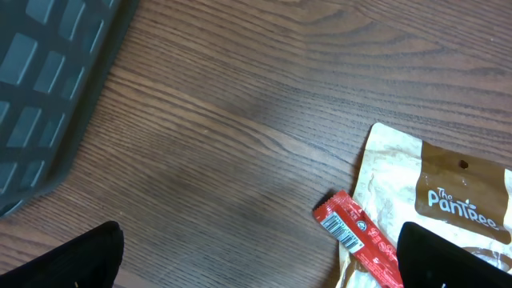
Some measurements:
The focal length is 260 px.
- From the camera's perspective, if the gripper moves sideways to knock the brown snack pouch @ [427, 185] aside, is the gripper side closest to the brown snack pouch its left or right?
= right
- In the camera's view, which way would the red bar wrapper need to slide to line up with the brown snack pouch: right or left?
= right
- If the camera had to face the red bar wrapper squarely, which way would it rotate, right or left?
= right
